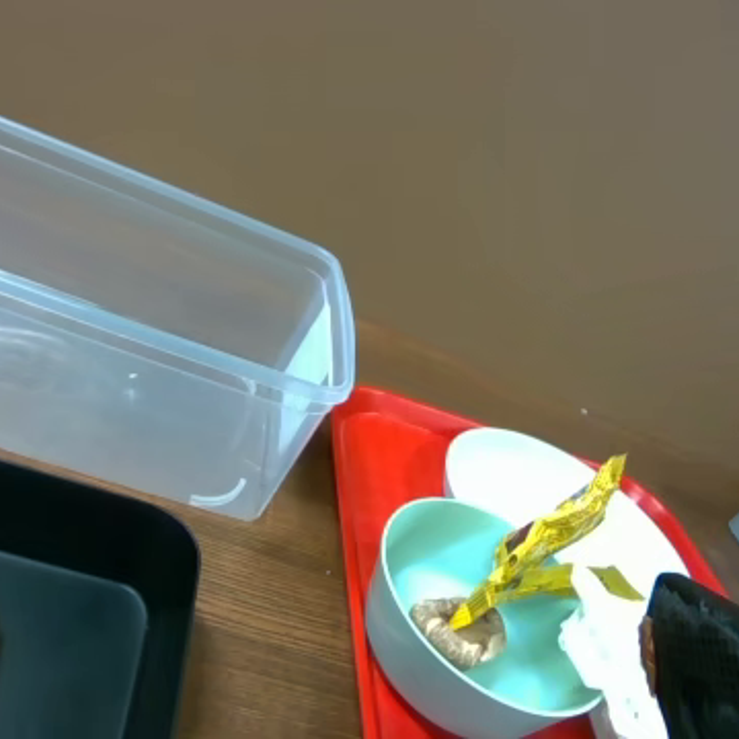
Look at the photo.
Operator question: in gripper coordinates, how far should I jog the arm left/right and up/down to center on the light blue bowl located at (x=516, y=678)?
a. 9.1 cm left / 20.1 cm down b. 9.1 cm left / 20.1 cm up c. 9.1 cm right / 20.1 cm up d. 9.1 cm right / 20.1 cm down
d. 9.1 cm right / 20.1 cm down
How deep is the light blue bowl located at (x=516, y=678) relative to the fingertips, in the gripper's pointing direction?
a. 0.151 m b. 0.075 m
a. 0.151 m
